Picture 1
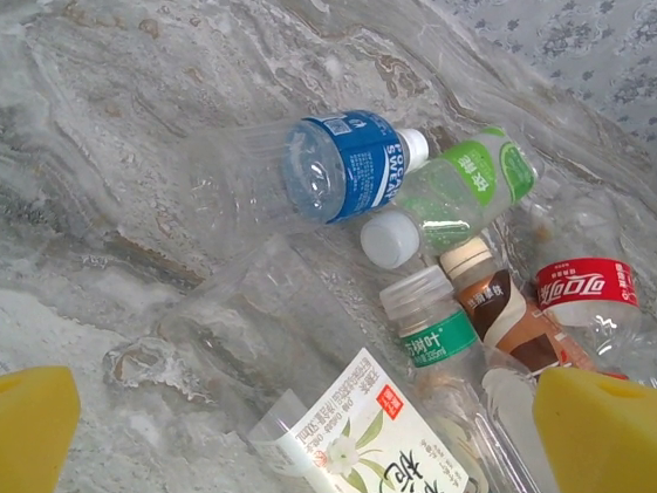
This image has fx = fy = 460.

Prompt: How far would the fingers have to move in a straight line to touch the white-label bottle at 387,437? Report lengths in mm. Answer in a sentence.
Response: The straight-line distance between the gripper tips and the white-label bottle at 387,437 is 131 mm.

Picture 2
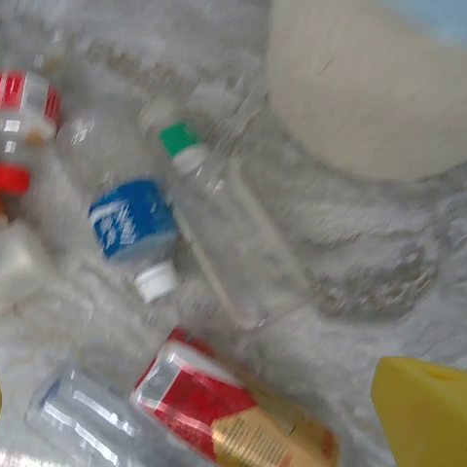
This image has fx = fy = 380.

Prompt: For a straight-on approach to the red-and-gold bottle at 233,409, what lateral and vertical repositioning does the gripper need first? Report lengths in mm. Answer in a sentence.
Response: Lining the jaws up with the red-and-gold bottle at 233,409 requires a translation of 33 mm right and 138 mm down.

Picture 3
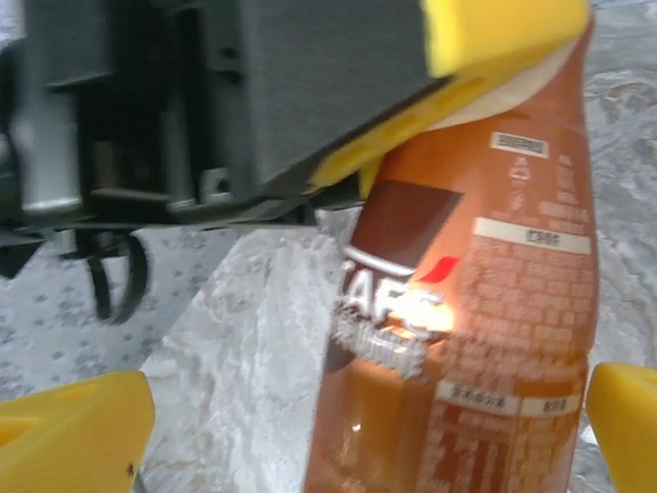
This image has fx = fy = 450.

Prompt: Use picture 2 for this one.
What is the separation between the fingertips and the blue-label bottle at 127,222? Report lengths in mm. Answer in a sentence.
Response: From the end effector fingertips to the blue-label bottle at 127,222 it is 198 mm.

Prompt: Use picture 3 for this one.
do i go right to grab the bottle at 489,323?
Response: Yes

